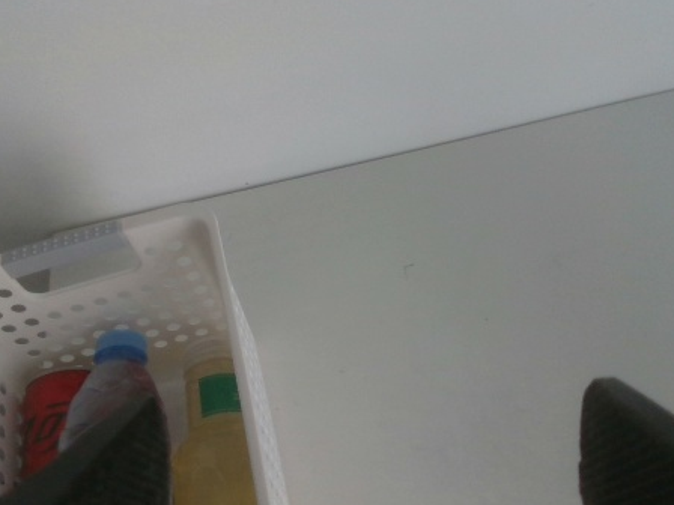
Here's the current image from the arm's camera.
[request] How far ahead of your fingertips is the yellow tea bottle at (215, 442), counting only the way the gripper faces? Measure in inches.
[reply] Approx. 9.4 inches
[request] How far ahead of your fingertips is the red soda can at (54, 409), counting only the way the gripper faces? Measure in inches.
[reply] Approx. 10.4 inches
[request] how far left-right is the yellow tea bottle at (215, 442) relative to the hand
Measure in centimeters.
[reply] Left by 8.7 centimeters
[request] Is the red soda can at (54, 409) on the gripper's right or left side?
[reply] Left
